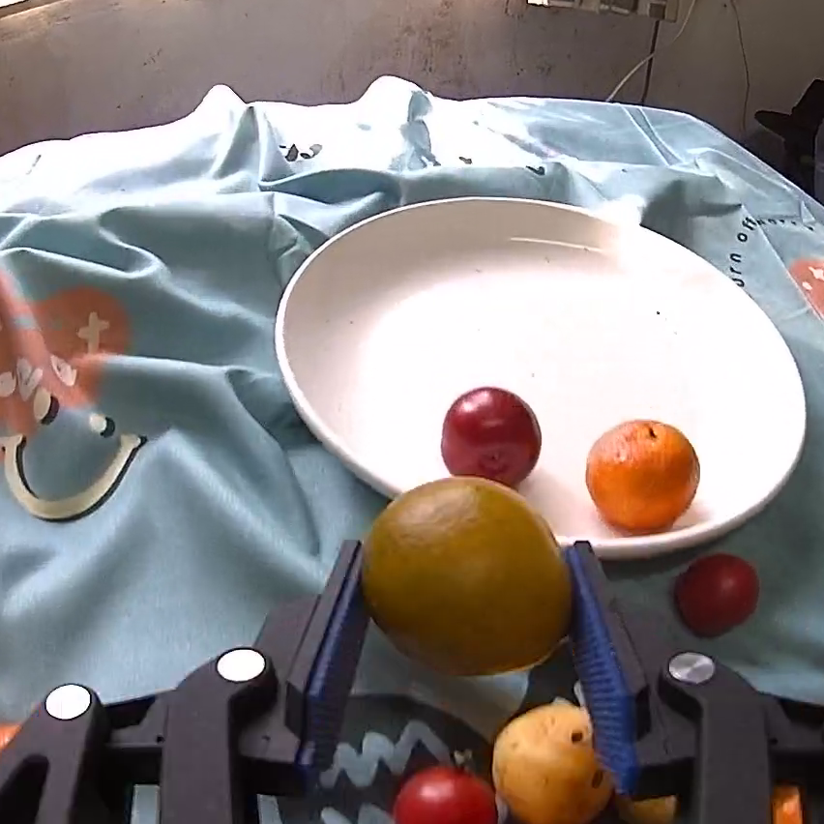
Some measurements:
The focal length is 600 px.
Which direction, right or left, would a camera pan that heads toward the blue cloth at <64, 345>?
left
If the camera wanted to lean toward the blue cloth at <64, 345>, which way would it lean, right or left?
left
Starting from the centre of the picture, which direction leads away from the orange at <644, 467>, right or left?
left
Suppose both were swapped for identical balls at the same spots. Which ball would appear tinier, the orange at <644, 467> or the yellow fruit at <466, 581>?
the orange
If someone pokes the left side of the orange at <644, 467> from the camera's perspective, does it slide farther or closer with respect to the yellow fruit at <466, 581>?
farther
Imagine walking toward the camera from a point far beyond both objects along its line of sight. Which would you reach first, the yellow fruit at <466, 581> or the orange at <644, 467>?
the orange
